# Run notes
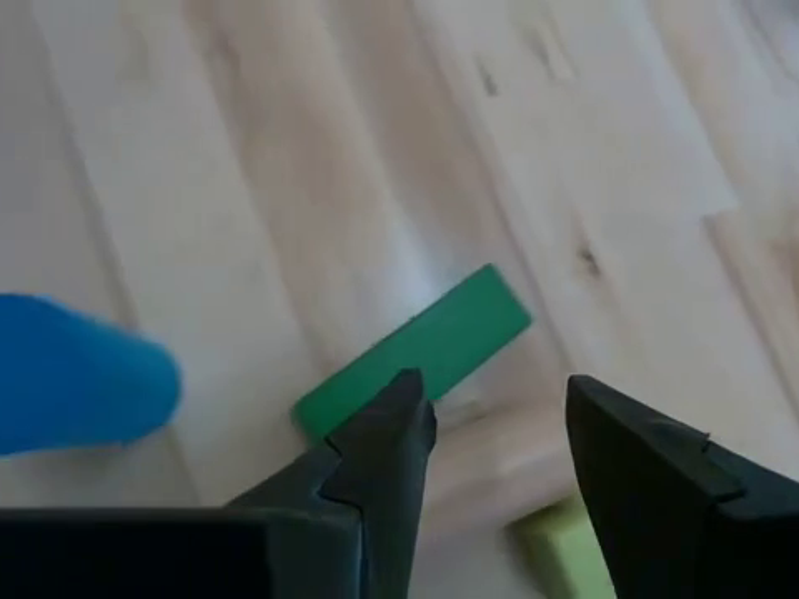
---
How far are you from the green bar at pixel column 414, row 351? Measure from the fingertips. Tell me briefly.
5.7 cm away.

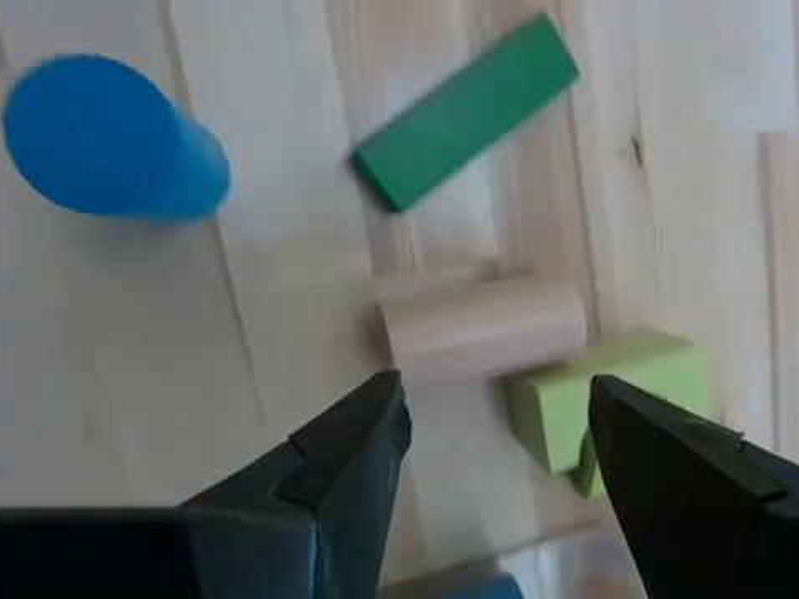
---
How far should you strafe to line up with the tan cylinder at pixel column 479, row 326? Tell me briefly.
My estimate is 0.3 cm to the left.

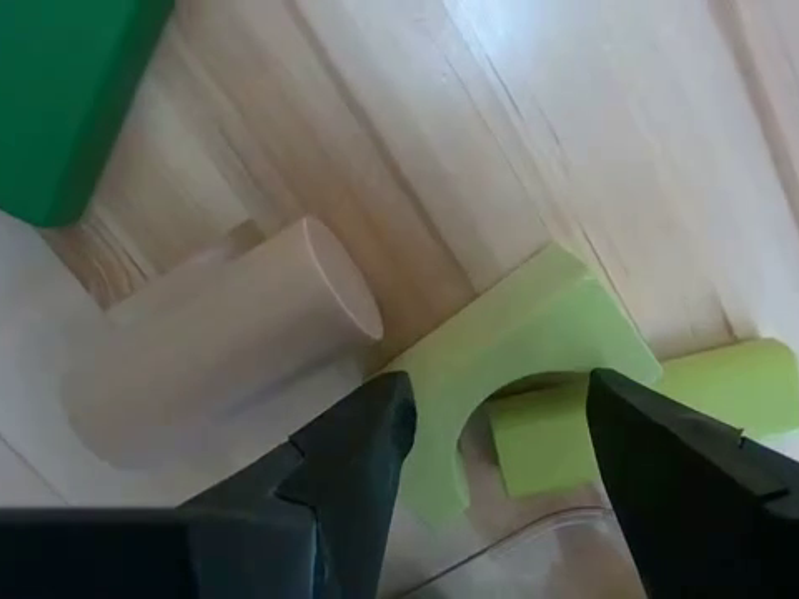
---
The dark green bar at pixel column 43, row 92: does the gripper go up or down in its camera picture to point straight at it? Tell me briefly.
Needs to go up.

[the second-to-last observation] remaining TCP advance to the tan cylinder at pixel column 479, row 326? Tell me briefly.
That'd be 5.3 cm.

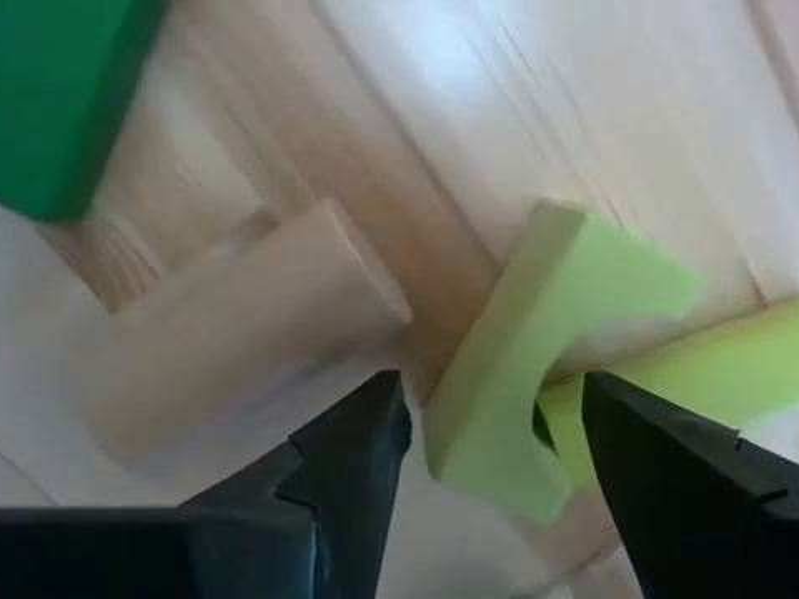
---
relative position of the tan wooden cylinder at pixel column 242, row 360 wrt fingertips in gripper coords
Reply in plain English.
5.0 cm to the left, 1.0 cm up and 0.5 cm back in the gripper frame.

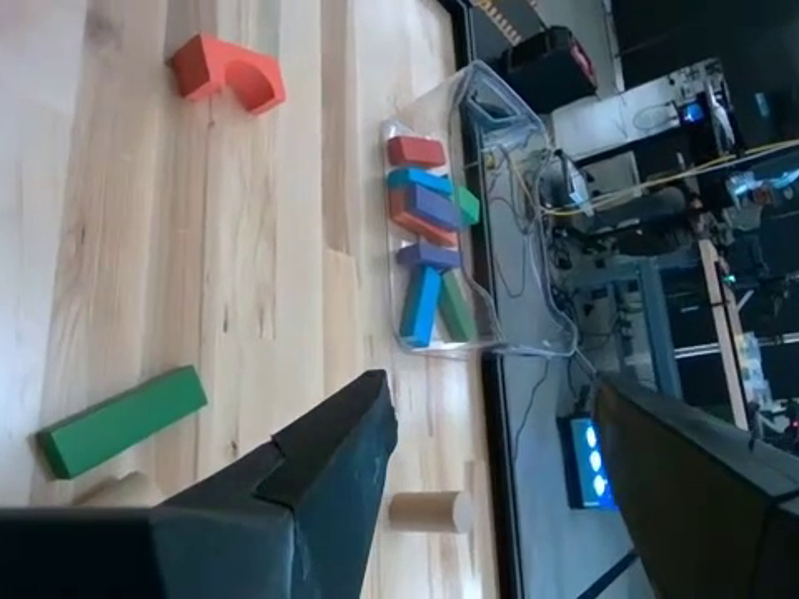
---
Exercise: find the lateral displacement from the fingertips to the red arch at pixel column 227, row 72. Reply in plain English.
For the red arch at pixel column 227, row 72: 15.6 cm to the left.

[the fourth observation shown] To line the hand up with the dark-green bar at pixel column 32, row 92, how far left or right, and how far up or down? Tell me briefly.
Adjust 8.8 cm to the left and 5.7 cm up.

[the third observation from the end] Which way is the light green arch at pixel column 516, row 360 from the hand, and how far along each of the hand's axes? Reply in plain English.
0.2 cm to the right, 0.7 cm up and 0.2 cm forward in the hand's frame.

